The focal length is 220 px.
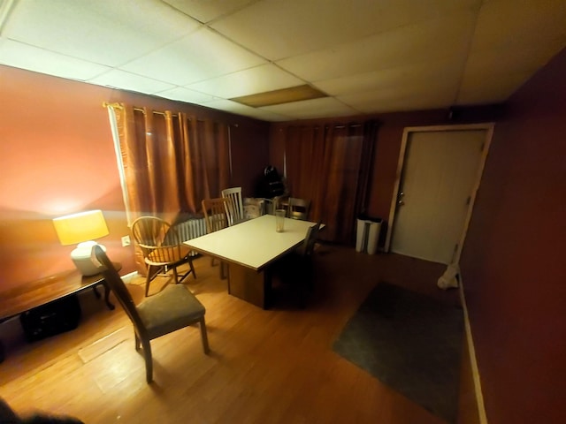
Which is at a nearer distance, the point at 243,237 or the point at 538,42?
the point at 538,42

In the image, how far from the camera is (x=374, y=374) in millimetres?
1612

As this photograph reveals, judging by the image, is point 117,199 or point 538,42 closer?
point 538,42

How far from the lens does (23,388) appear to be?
1475mm

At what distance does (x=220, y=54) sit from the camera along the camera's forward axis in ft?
4.87

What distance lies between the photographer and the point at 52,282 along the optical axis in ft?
6.50

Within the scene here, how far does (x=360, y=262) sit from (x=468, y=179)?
1.81m

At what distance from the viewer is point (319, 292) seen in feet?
8.39

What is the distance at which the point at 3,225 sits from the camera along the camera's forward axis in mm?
1831

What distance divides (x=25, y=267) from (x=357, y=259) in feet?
12.4

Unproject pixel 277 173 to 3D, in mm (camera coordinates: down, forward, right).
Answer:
(-758, 4344, -113)

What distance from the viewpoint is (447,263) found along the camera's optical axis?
3275 millimetres

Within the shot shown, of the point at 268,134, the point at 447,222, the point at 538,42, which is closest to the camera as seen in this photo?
the point at 538,42

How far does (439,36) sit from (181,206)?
3069mm

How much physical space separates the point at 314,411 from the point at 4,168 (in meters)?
2.96

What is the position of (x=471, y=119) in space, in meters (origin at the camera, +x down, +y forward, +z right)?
(-1.17, 2.79, 2.39)

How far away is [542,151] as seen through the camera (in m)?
1.24

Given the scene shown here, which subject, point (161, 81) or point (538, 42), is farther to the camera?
point (161, 81)

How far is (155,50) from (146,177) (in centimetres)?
161

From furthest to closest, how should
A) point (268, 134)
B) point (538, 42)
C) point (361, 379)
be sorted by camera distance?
point (268, 134) > point (361, 379) > point (538, 42)

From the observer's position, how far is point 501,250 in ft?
5.07

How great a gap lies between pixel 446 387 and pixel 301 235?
160 centimetres

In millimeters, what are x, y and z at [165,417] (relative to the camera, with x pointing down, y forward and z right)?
(1233, 1322, -703)
